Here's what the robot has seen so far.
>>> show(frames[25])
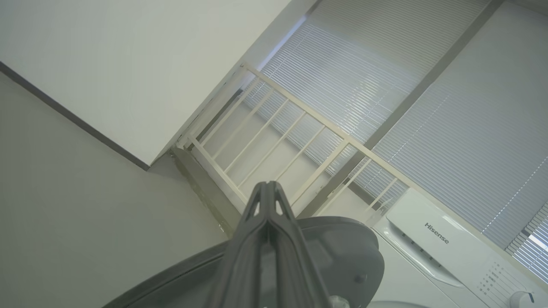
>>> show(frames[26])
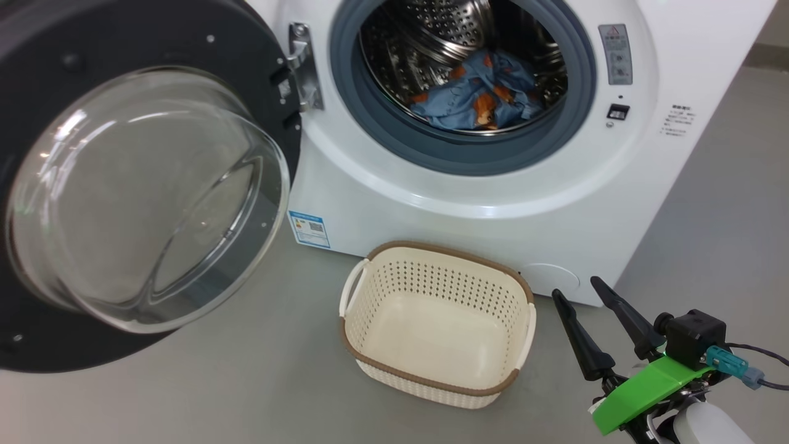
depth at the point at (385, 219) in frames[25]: 43.1 cm.
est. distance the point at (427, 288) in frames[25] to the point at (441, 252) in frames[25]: 7.1 cm.
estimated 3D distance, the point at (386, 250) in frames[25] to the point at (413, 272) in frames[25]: 5.6 cm.
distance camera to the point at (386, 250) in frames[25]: 41.2 cm.
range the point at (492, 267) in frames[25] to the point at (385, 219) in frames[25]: 19.0 cm.
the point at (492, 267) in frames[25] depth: 34.7 cm.
